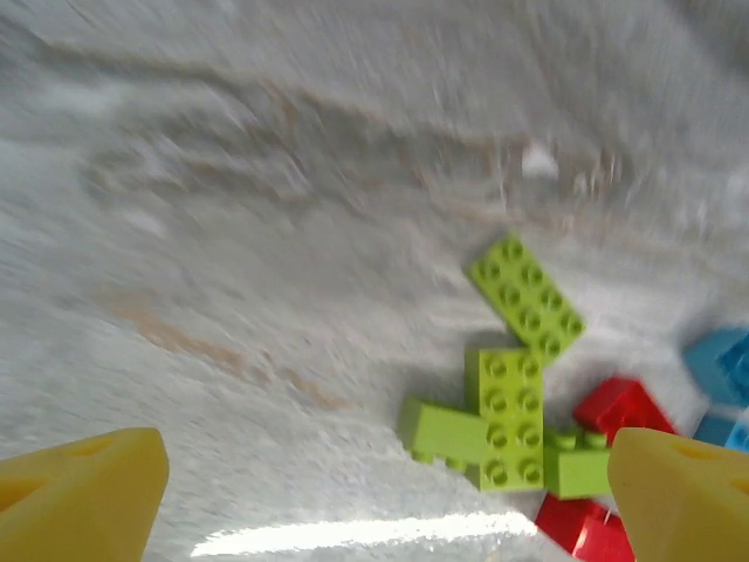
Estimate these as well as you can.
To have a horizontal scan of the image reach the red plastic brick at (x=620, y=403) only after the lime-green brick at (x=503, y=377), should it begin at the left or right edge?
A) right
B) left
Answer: B
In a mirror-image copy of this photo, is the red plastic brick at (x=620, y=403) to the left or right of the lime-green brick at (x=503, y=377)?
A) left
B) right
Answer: A
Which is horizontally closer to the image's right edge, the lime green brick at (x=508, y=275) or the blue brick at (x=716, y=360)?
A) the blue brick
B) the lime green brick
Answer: A
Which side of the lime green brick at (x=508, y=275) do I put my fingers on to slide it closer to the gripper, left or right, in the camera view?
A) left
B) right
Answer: B
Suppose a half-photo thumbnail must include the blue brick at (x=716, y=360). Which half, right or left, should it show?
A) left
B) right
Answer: B
